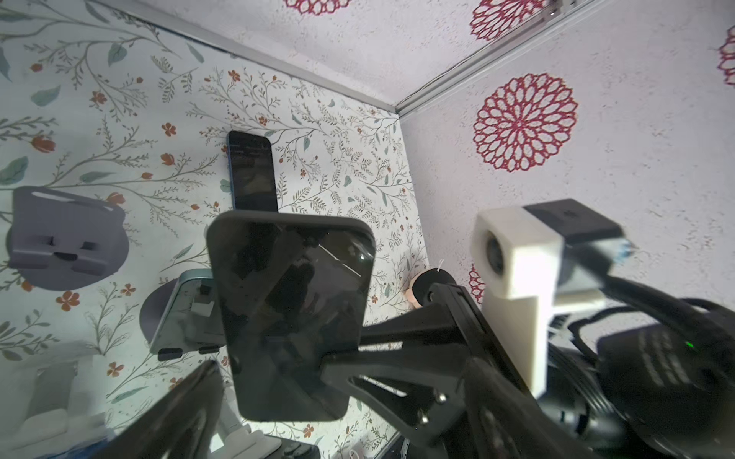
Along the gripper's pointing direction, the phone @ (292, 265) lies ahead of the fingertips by 3 cm.
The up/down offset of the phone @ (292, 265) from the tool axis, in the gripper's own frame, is 2 cm up.
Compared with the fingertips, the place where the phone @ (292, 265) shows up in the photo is higher.
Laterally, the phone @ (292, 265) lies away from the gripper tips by 2 cm to the left.
